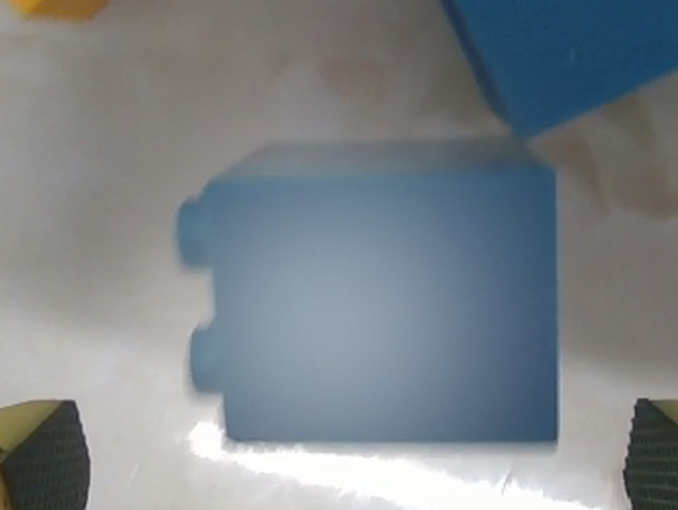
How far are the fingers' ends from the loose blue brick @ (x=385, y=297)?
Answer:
0.02 m.
